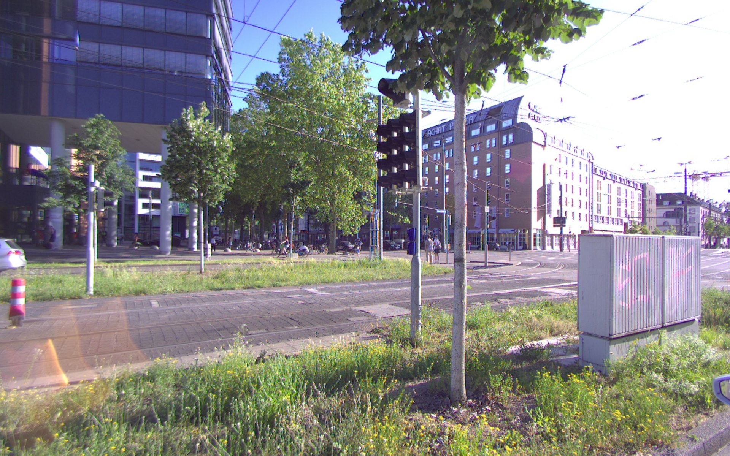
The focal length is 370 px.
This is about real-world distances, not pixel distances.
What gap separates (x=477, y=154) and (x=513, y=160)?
8691mm

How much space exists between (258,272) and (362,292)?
16.0 feet

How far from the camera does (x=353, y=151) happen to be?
110 feet

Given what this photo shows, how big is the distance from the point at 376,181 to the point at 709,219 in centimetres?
9184

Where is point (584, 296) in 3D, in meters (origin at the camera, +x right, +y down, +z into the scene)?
(2.42, 0.71, 4.19)

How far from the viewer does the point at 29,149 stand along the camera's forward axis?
42.0 m

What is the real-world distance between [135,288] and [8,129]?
3342 centimetres

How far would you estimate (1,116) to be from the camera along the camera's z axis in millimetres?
28231

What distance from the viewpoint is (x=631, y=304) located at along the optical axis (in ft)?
13.9

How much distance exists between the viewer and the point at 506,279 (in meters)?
14.6

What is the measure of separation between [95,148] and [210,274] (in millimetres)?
13274

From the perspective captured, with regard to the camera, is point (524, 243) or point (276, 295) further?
point (524, 243)

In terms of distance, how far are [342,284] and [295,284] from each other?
157cm

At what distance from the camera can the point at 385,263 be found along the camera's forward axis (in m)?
20.0

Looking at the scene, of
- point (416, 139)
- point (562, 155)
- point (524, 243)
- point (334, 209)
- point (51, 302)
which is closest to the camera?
point (416, 139)

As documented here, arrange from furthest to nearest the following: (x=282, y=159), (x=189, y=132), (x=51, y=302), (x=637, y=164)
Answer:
(x=282, y=159), (x=637, y=164), (x=189, y=132), (x=51, y=302)

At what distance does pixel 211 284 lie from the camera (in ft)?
38.6

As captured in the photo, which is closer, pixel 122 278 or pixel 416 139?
pixel 416 139

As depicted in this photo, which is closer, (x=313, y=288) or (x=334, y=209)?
(x=313, y=288)

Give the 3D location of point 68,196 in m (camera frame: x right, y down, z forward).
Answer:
(-16.48, -1.83, 20.61)

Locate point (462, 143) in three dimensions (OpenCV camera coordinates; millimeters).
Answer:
(819, -725, 3237)

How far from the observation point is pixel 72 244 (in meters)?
30.5

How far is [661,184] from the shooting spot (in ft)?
101
